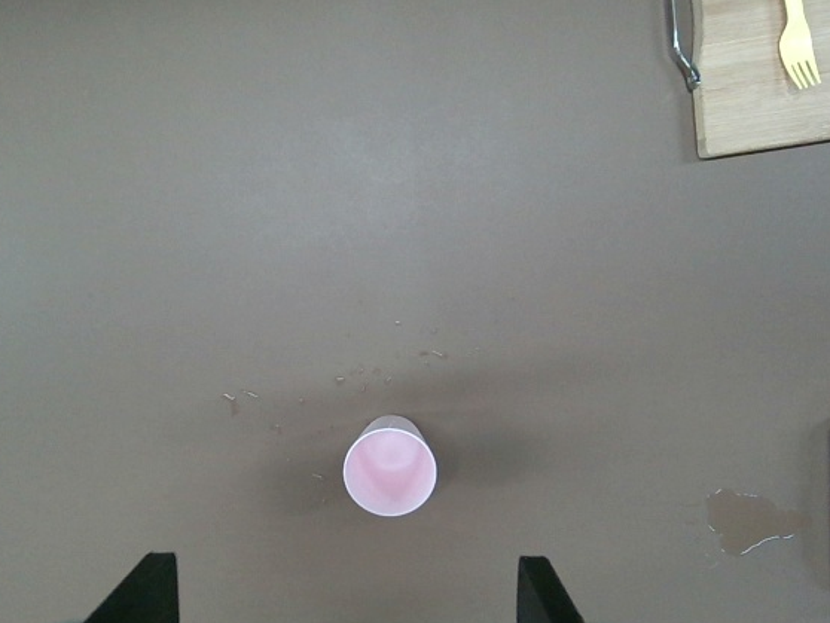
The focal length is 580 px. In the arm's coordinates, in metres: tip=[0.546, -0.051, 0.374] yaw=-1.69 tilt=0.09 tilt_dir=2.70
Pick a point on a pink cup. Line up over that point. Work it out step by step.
Pink cup: at (390, 472)
Going straight down, the gripper lands at: (387, 347)
Error right in the image: about 0.000 m
Error up in the image: about -0.118 m
Image right, in the arm's axes = (cos(yaw), sin(yaw)) = (cos(-1.69), sin(-1.69)) = (-0.119, -0.993)
Image up, in the arm's axes = (-sin(yaw), cos(yaw)) = (0.993, -0.119)
Move = error right * image right + error up * image up = 0.000 * (-0.119, -0.993) + (-0.118) * (0.993, -0.119) = (-0.117, 0.014) m
Goal = tip + move = (0.546, -0.051) + (-0.117, 0.014) = (0.429, -0.037) m
Length of the move = sqrt((-0.117)^2 + 0.014^2) = 0.118 m
Lined up before moving (within 0.02 m)? 0.118 >= 0.02, so no
